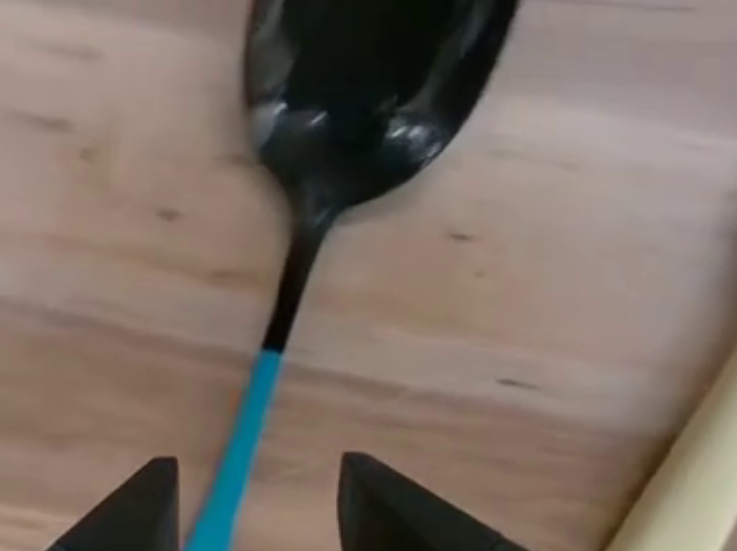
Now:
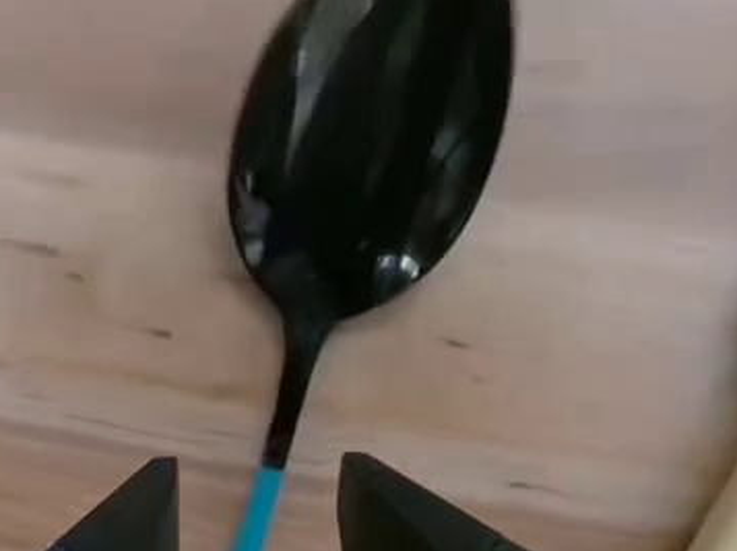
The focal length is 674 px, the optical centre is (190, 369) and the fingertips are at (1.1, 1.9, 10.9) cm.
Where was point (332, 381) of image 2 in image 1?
[333, 271]
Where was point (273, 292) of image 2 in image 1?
[281, 177]
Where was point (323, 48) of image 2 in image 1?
out of view
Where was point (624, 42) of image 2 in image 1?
out of view
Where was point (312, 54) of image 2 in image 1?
out of view
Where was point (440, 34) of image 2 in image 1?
out of view
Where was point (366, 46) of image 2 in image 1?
out of view
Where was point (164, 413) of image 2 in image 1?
[168, 297]
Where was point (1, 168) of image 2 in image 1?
[16, 39]
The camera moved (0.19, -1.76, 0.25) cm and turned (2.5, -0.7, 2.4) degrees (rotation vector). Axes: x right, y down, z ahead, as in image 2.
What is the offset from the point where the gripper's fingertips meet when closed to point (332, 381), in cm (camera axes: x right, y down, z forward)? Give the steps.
In image 1: (333, 271)
Lens distortion: small
Corrected for the turn = (333, 271) rotated by (-2.5, 0.7, -2.4) degrees = (337, 295)
Parallax in y = 295 - 381 = -86 px
Pixels from centre = 295 - 369 = -74 px
Depth = (focal length × move down - pixels from centre × move ahead) / parallax = (674 × (-1.76) - (-74) × 0.25) / (-86) = (-1186.24 - (-18.5)) / (-86) = -1167.74 / (-86) = 13.6 cm
Right of the camera = (x - centre x) × depth / focal length = (332 - 190) × 13.6 / 674 = 2.9 cm
Down from the camera = (y - centre y) × depth / focal length = (381 - 369) × 13.6 / 674 = 0.2 cm
From the fingertips = (right, down, depth) - fingertips = (2.9, 0.2, 13.6) - (1.1, 1.9, 10.9) = (1.8, -1.7, 2.7) cm
If I closed now, would that point be between the fingertips? no
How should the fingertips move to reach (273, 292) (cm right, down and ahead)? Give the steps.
In image 1: (281, 177)
Lens distortion: small
Corrected for the turn = (281, 177) rotated by (-2.5, 0.7, -2.4) degrees = (281, 204)
Parallax in y = 204 - 292 = -88 px
Pixels from centre = 204 - 369 = -165 px
Depth = (focal length × move down - pixels from centre × move ahead) / parallax = (674 × (-1.76) - (-165) × 0.25) / (-88) = (-1186.24 - (-41.25)) / (-88) = -1144.99 / (-88) = 13.0 cm
Right of the camera = (x - centre x) × depth / focal length = (273 - 190) × 13.0 / 674 = 1.6 cm
Down from the camera = (y - centre y) × depth / focal length = (292 - 369) × 13.0 / 674 = -1.5 cm
From the fingertips = (right, down, depth) - fingertips = (1.6, -1.5, 13.0) - (1.1, 1.9, 10.9) = (0.5, -3.4, 2.1) cm
If I closed now, would that point be between the fingertips? no
